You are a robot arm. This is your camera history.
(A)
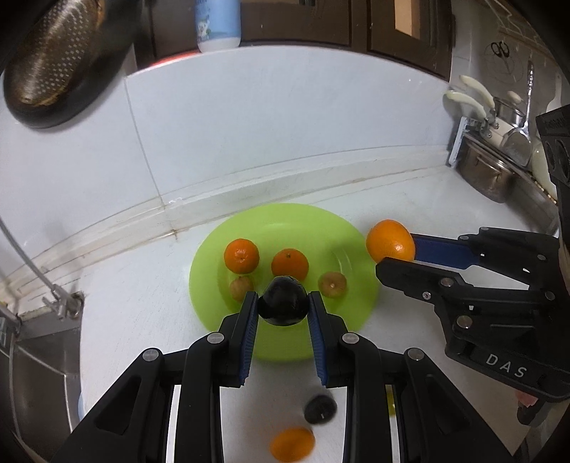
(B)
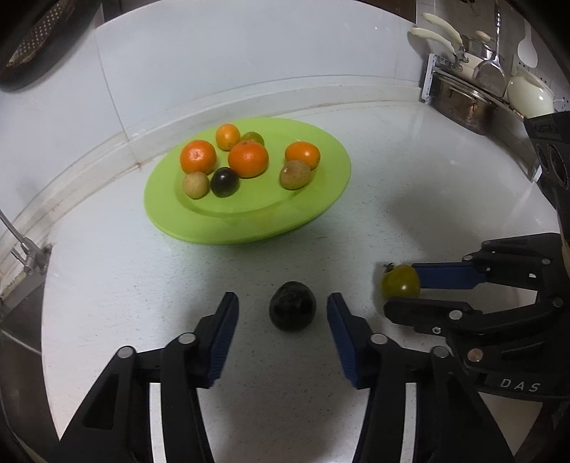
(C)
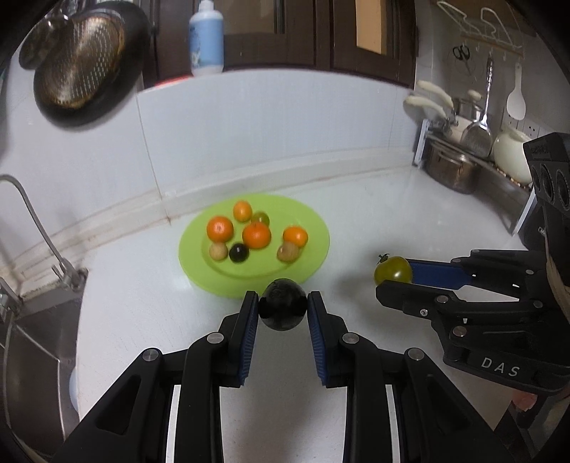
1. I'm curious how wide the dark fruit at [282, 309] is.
roughly 2.6 centimeters
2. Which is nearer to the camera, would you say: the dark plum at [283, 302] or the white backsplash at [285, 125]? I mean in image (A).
the dark plum
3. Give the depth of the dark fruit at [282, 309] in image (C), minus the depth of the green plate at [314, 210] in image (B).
-5.2 centimeters
